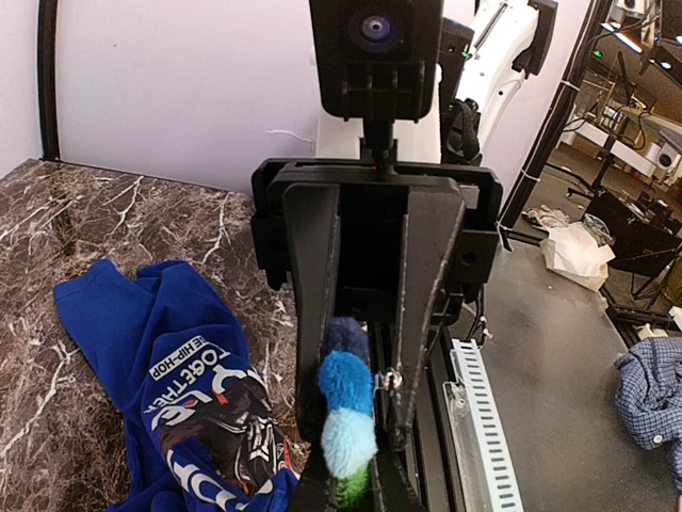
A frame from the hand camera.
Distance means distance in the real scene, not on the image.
Input: Point (450, 332) from point (28, 180), distance?
Output: Roughly 77.1 centimetres.
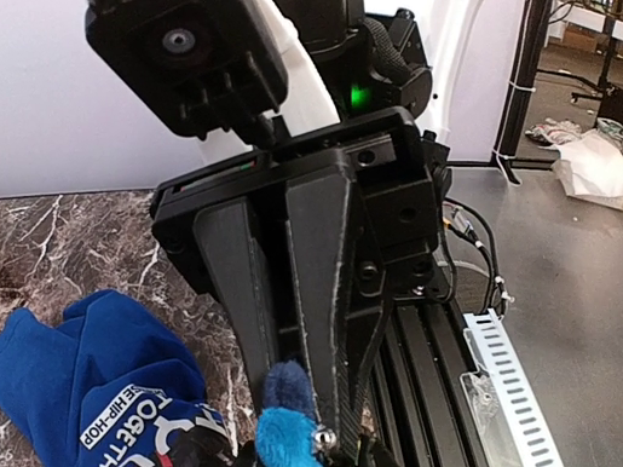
Input: Point (315, 219) from point (71, 361), distance?
Output: Roughly 29.0 centimetres.
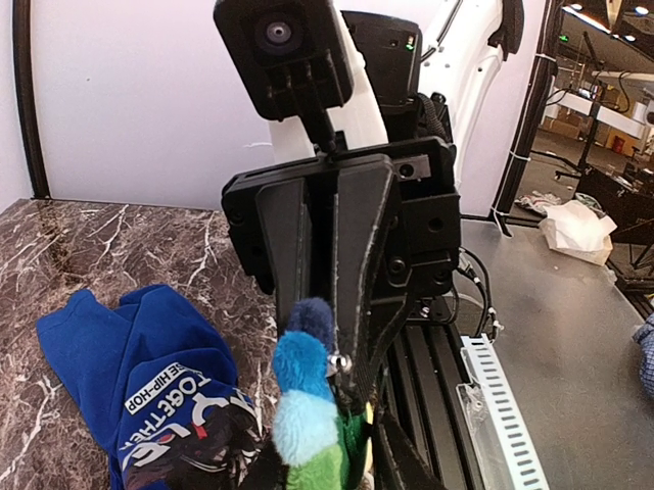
Input: Point (74, 399) from point (254, 161), distance?
Output: Roughly 47.9 centimetres.
